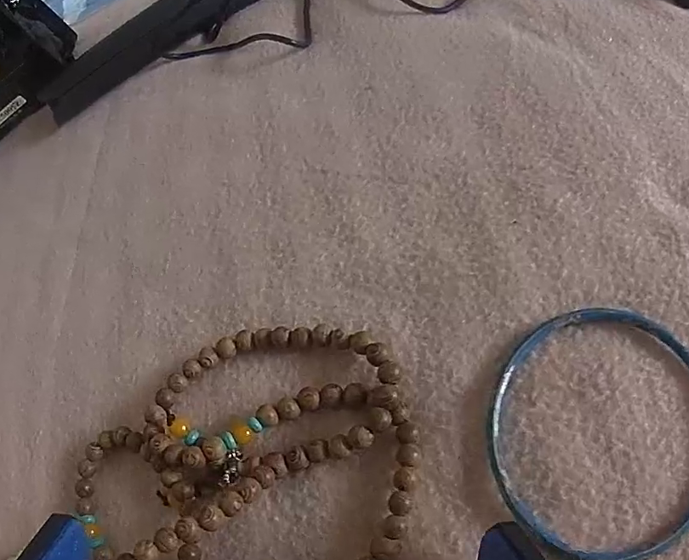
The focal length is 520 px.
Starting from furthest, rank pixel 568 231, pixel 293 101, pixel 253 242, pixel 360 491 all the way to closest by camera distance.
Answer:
pixel 293 101, pixel 253 242, pixel 568 231, pixel 360 491

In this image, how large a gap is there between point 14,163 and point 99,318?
6.27 inches

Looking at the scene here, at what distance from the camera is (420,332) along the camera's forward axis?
0.498 feet

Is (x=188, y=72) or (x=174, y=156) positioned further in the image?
(x=188, y=72)

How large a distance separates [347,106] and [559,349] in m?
0.129

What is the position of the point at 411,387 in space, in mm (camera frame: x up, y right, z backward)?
(-30, 19, -144)

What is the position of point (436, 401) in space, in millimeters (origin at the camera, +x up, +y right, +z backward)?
(-33, 26, -140)

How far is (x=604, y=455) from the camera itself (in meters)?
0.121

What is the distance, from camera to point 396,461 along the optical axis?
13.0 cm

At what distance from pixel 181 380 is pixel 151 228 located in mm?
74

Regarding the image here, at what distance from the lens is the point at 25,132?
0.283 m

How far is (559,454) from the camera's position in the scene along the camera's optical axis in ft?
0.409

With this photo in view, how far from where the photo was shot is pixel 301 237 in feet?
0.592

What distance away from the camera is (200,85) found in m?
0.247

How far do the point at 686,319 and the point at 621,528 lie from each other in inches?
2.56

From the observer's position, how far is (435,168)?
18.3 centimetres

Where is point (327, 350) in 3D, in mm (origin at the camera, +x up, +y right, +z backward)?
(-21, -5, -155)

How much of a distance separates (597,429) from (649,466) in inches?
0.73

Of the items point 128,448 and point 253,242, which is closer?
point 128,448

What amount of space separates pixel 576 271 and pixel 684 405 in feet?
0.169

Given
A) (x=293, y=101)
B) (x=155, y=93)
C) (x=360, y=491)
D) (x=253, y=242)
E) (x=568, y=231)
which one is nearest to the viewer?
(x=360, y=491)

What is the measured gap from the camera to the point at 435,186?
17.9 cm
